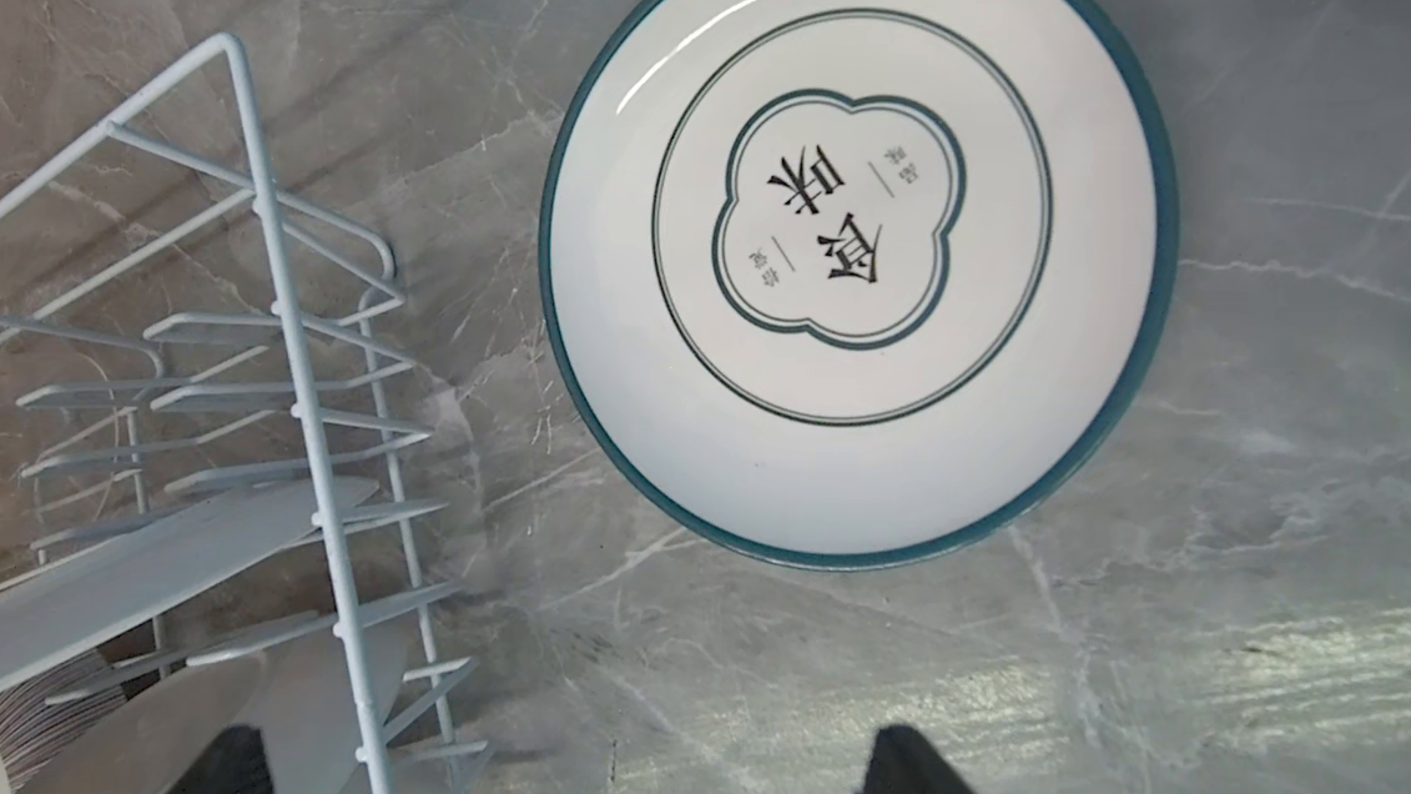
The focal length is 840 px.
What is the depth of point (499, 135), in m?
0.33
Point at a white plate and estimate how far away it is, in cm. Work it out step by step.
Location: (862, 191)
Edges: (542, 237), (1174, 237)
Apparent size = 1174 − 542 = 632 px
Real size ≈ 17.8 cm
Distance = focal length × real size / apparent size = 840 × 17.8 / 632 = 23.7 cm
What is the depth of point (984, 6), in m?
0.23
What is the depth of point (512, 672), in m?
0.30
